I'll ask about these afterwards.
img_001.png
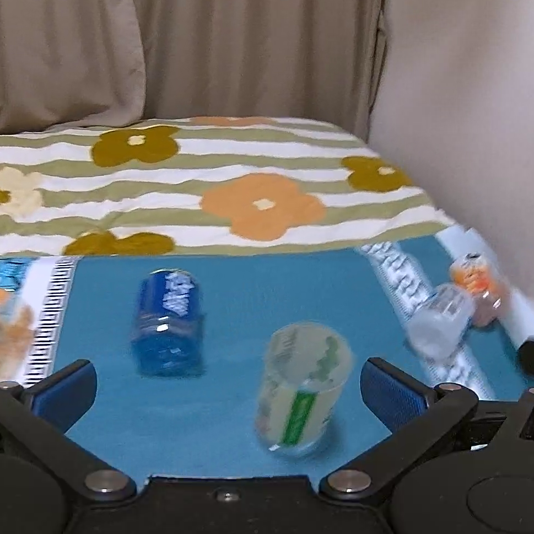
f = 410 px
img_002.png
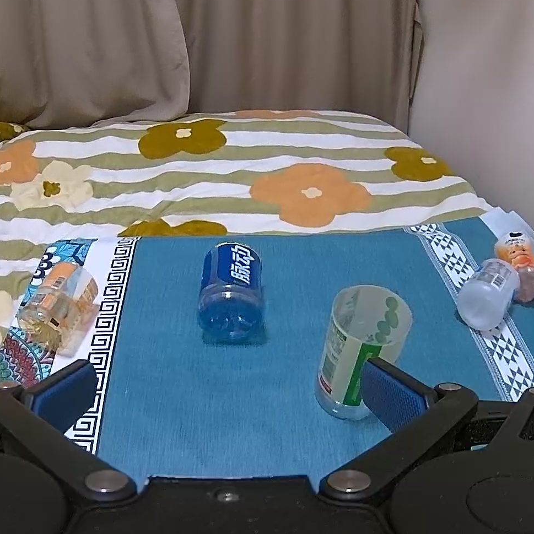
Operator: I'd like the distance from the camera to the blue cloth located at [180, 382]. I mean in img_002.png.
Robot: 37.2 cm
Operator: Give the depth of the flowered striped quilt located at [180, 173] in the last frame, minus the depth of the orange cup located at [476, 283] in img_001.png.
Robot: 62.3 cm
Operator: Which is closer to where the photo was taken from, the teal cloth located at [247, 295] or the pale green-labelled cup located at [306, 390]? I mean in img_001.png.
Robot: The pale green-labelled cup
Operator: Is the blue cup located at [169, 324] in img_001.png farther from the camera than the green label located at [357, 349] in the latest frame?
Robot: Yes
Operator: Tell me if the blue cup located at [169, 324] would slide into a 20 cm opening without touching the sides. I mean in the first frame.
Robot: Yes
